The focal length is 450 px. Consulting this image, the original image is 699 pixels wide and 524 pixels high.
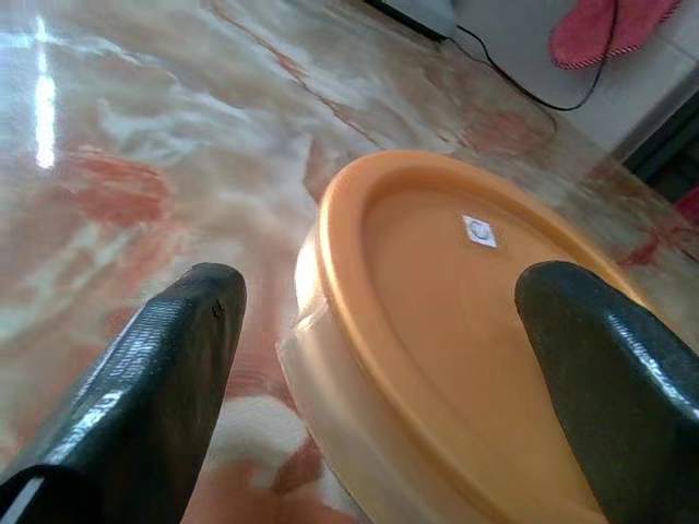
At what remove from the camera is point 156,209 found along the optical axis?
0.16 metres

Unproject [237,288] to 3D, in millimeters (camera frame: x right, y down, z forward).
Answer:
(-28, 6, 102)

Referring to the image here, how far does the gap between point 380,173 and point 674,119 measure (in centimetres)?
86.6

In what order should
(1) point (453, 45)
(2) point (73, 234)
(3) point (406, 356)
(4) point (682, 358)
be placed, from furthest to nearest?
(1) point (453, 45)
(2) point (73, 234)
(3) point (406, 356)
(4) point (682, 358)

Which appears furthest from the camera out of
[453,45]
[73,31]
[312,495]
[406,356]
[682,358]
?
[453,45]

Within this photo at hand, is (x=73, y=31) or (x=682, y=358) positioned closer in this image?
(x=682, y=358)

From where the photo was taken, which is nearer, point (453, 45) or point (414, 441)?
point (414, 441)

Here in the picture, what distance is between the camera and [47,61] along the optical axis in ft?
0.62

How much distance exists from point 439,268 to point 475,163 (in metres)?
0.25

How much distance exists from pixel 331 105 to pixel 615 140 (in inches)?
26.16

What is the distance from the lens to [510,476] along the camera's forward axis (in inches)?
2.96

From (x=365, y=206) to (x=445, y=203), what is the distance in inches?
1.88

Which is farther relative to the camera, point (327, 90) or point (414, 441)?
point (327, 90)

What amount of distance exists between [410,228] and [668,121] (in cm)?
86.7

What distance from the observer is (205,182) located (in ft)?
0.62

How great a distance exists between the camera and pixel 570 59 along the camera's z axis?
0.73 meters

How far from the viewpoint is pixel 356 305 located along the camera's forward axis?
9.2 centimetres

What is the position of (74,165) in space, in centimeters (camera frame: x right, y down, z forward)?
(-10.3, -3.5, 15.9)

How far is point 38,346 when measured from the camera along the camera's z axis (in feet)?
0.36

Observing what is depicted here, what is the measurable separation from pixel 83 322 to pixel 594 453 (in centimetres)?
12.6

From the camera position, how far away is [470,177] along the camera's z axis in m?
0.17

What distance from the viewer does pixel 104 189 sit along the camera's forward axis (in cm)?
15.8

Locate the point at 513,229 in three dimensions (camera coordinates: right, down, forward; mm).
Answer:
(61, -13, 173)
